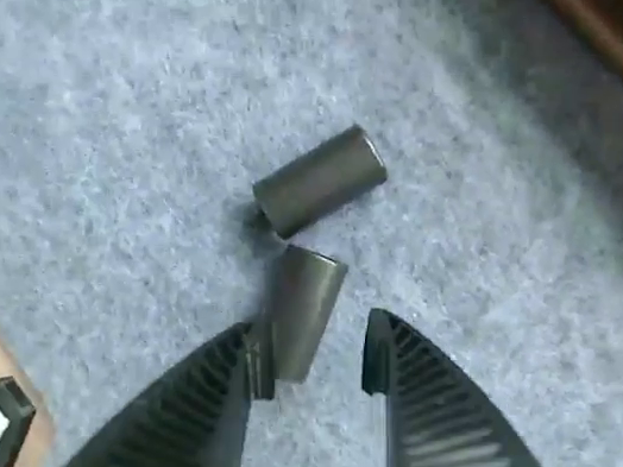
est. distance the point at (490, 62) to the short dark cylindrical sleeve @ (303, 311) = 0.09 meters
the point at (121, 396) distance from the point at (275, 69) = 0.10 meters
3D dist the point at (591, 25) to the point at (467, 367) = 0.10 meters
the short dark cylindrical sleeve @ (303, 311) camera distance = 0.15 meters
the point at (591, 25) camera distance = 0.14 meters
